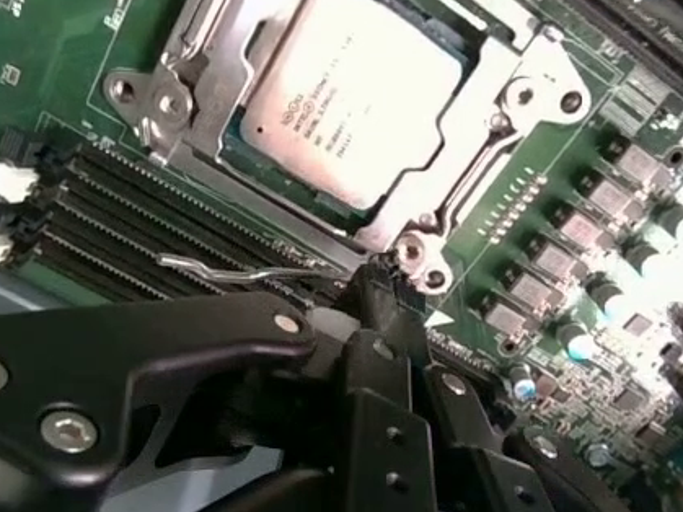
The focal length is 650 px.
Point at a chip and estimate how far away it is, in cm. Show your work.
Position in the image: (343, 111)
Opposite edges: (304, 182), (406, 20)
Size in pixels = √((406 − 304)² + (182 − 20)²) = 191 px
Actual size ≈ 4.3 cm
Distance = focal length × actual size / size in pixels = 650 × 4.3 / 191 = 14.6 cm
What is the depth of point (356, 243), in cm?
17.3
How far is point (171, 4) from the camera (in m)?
0.148
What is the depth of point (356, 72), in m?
0.148
